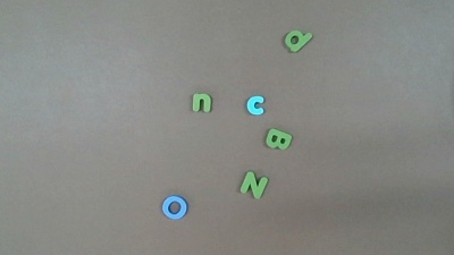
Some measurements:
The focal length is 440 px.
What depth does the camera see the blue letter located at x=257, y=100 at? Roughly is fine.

23 inches

